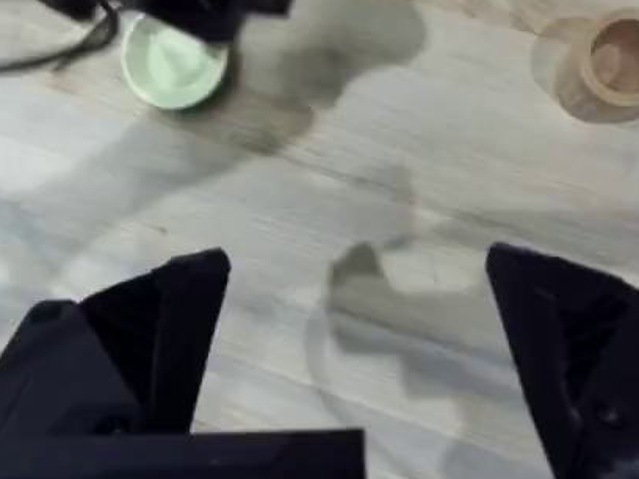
**How far is the surface at (442, 54) from the surface at (318, 122)? Measure in mm.**
Approx. 99 millimetres

**depth of the surface at (497, 321)
Measure in mm.**
Approx. 392 millimetres

**I need to know: is the surface at (334, 265) over 790 millimetres from the camera? Write 1 for yes and 0 for no.**
0

**Camera distance of the surface at (433, 190)? Measure in mm.**
Approx. 396 millimetres

**From where this photo was taken, how far away is the surface at (442, 54)? Measure in mm.**
Approx. 392 millimetres

**So how far away from us is the surface at (140, 113) in this picture? Measure in mm.**
Approx. 430 millimetres

